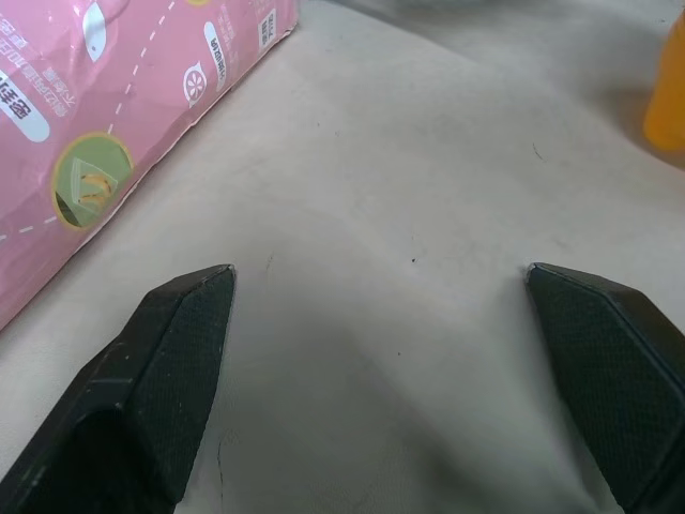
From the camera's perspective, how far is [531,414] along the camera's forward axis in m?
0.084

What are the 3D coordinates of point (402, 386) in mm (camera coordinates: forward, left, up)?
(91, -13, -28)

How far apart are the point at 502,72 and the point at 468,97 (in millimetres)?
18

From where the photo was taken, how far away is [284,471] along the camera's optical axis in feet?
0.274

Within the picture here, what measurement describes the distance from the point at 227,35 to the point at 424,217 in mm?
84

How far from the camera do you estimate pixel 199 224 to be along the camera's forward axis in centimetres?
11.7

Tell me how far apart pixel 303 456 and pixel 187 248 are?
0.061 m

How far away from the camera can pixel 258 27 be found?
143mm

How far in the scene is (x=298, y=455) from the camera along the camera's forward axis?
0.279 feet

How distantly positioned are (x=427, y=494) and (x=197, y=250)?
0.080 meters

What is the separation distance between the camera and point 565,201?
0.113 metres

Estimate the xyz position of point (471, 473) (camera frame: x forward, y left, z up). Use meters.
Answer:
(0.082, -0.025, -0.042)

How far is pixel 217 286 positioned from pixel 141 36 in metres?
0.067

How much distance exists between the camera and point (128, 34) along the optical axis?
0.333 ft

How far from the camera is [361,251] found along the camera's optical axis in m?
0.109

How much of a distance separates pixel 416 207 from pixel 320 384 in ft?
0.176

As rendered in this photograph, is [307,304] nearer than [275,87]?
Yes

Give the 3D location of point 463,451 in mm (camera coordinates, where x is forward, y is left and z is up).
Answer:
(84, -25, -39)

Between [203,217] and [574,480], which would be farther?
[203,217]

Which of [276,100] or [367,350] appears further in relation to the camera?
[276,100]

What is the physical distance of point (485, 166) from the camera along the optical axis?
0.395ft
